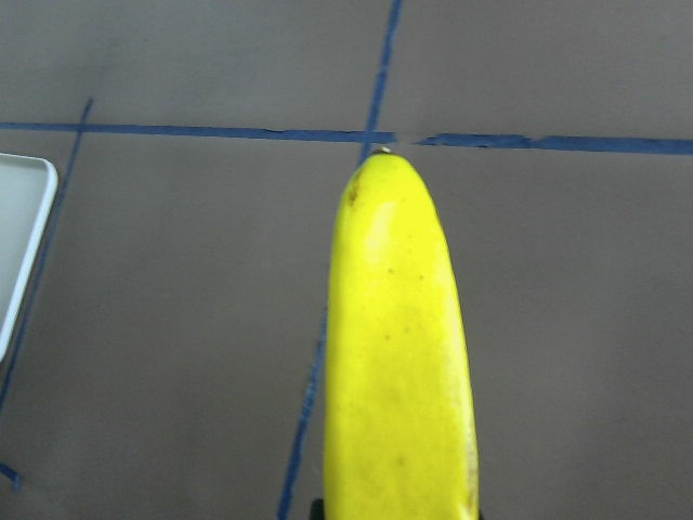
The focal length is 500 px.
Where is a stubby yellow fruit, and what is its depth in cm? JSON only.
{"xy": [401, 438], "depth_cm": 11.3}
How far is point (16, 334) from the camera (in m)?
0.591
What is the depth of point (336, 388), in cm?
12.2
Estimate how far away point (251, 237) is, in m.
0.456
